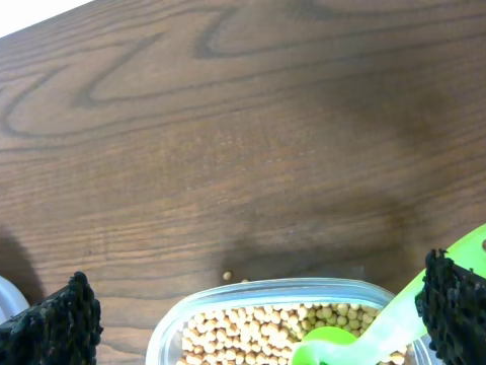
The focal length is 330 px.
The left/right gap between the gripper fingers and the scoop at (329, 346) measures 4.3 centimetres right.
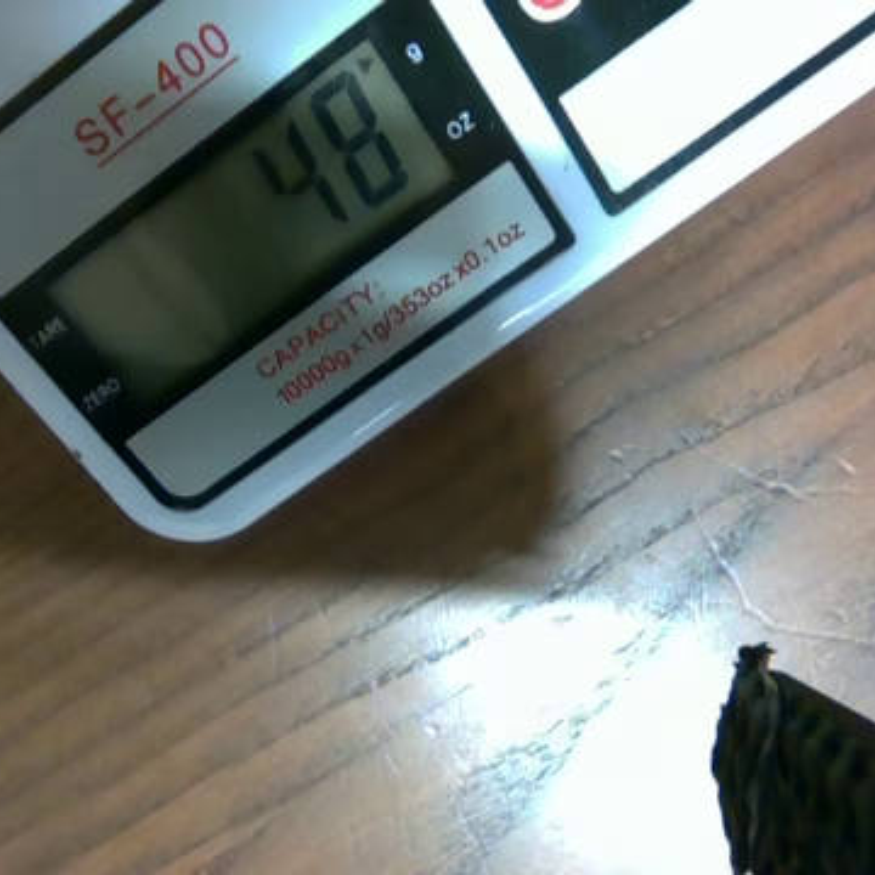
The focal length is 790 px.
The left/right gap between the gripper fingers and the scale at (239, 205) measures 1.4 centimetres left.
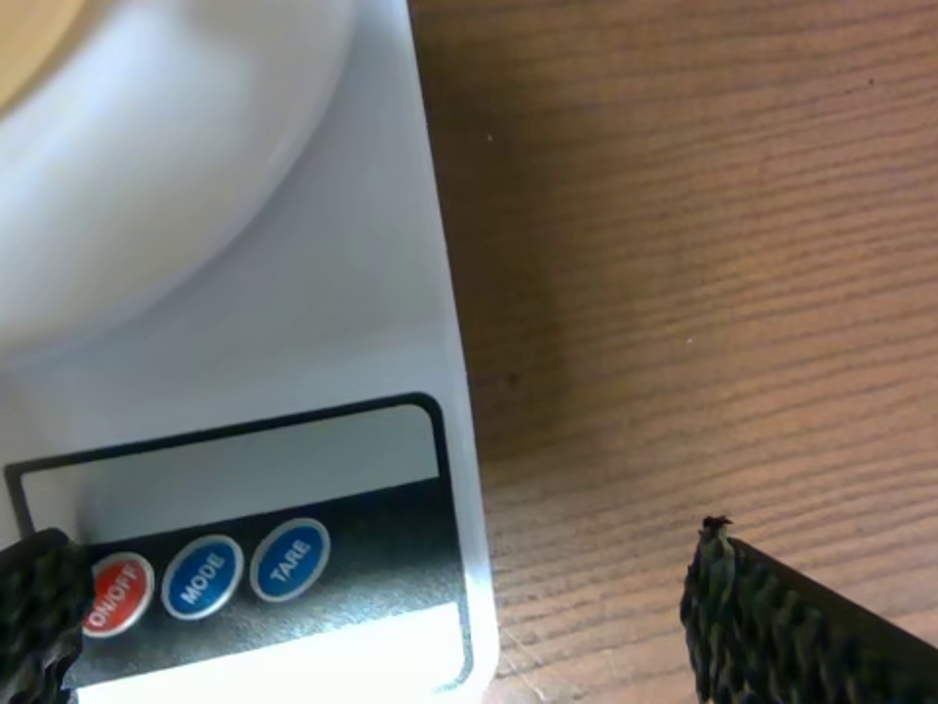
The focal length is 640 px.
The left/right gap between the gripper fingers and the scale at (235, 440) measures 2.4 centimetres left.
